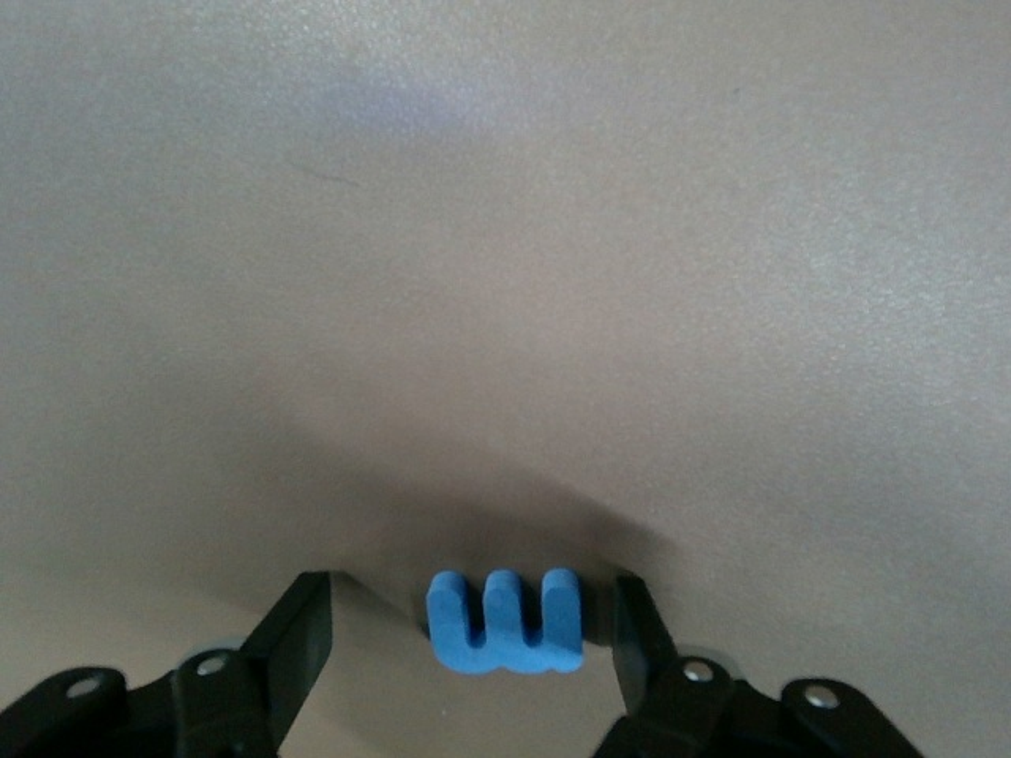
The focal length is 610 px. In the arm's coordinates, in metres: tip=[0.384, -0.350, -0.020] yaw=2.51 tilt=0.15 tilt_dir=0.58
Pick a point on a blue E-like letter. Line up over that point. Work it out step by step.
Blue E-like letter: at (506, 624)
Where the gripper would land: (472, 617)
Gap right in the picture ≈ 0.010 m
Gap up in the picture ≈ 0.010 m
Picture right, in the arm's axes = (cos(yaw), sin(yaw)) = (cos(2.51), sin(2.51)) = (-0.807, 0.590)
Picture up, in the arm's axes = (-sin(yaw), cos(yaw)) = (-0.590, -0.807)
Move = gap right × picture right + gap up × picture up = 0.010 × (-0.807, 0.590) + 0.010 × (-0.590, -0.807) = (-0.014, -0.002) m
Goal = tip + move = (0.384, -0.350) + (-0.014, -0.002) = (0.370, -0.352) m
Length of the move = √((-0.014)² + (-0.002)²) = 0.014 m
Lined up before the move (within 0.02 m)? 0.014 < 0.02, so yes
